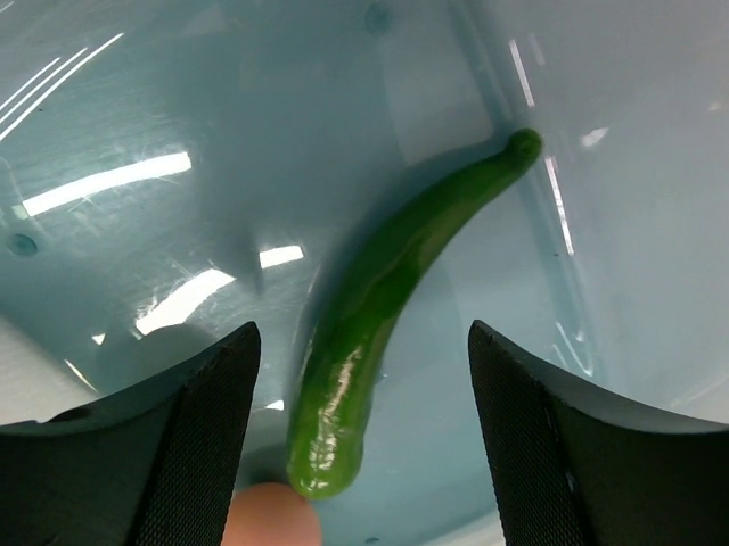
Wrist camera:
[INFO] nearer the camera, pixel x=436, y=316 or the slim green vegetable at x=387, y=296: The slim green vegetable at x=387, y=296.
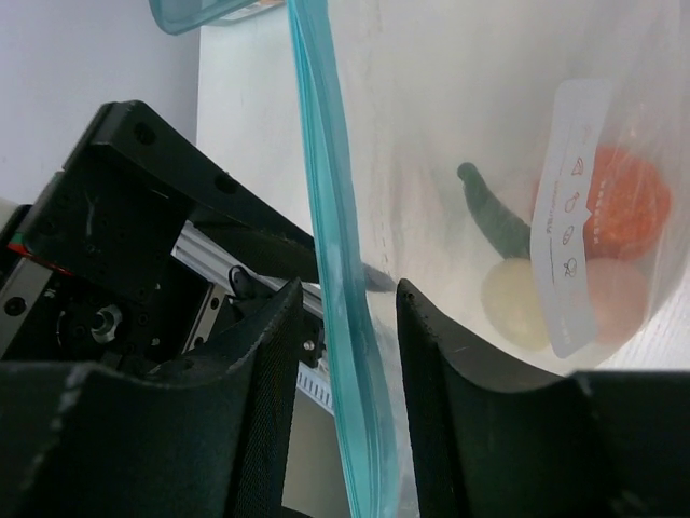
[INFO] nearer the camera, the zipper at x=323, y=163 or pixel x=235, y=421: Pixel x=235, y=421.
